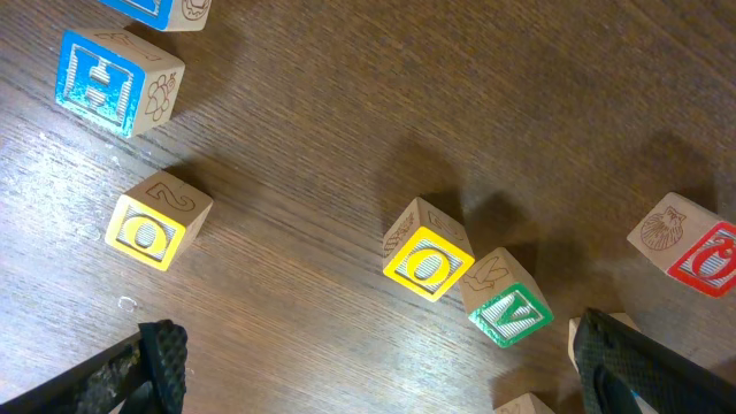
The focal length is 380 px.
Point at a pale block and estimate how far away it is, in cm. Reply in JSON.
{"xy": [683, 237], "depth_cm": 15.8}
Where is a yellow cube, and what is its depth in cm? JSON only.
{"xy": [162, 208], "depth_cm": 16.5}
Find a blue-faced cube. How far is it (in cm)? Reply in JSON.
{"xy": [165, 21], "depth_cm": 12.8}
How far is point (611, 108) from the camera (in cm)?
16.0
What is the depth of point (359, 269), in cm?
20.5
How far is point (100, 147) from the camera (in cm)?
18.3
